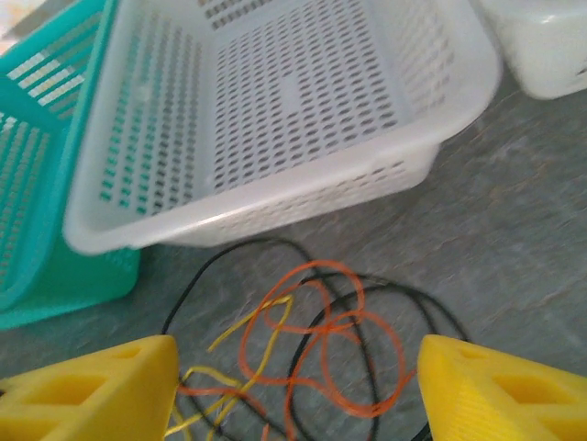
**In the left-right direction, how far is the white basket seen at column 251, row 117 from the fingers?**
4.5 centimeters to the left

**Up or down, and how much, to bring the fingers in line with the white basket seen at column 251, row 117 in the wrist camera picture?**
0.7 centimeters up

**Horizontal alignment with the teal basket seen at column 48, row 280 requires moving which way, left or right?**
Left

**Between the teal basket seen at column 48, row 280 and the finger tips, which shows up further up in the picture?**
The teal basket seen at column 48, row 280

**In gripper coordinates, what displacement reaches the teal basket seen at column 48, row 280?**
16.2 centimeters to the left / 6.5 centimeters down / 12.1 centimeters forward

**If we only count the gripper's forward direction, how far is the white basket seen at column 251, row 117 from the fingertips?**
Approximately 28.9 centimeters

